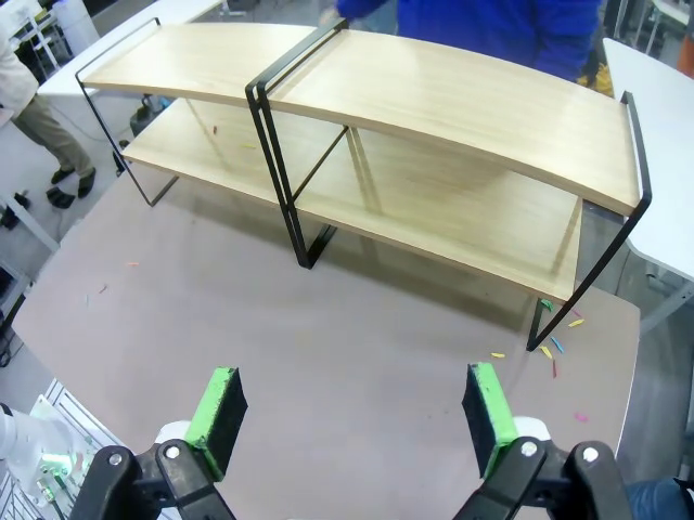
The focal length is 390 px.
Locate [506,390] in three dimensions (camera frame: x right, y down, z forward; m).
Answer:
(0.242, 0.186, 0.544)

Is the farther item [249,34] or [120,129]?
[120,129]

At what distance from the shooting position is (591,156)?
326mm

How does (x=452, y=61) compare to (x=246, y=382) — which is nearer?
(x=452, y=61)

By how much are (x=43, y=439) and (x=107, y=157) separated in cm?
210.6

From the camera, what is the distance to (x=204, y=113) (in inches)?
27.69

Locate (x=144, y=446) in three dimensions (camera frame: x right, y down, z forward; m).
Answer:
(-0.328, 0.290, 0.531)

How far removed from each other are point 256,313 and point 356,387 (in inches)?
8.22

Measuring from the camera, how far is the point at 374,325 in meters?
0.620

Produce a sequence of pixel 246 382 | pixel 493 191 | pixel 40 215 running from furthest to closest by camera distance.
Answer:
pixel 40 215
pixel 246 382
pixel 493 191

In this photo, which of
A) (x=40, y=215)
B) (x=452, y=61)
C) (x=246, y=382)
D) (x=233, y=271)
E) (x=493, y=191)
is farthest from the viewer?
(x=40, y=215)

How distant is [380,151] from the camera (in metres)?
0.605

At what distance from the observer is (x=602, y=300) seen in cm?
60.1

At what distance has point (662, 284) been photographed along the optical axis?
1262 mm

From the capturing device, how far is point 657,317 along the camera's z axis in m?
0.849

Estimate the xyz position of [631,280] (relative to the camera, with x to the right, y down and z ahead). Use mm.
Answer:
(1142, 49, 1292)

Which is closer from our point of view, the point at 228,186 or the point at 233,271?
the point at 228,186

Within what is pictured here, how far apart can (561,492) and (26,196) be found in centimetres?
314.6

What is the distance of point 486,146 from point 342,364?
0.387 meters

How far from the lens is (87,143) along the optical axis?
2.276 metres

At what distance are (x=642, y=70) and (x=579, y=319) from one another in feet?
3.573

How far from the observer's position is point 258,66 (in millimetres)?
445

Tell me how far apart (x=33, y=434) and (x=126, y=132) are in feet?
6.962
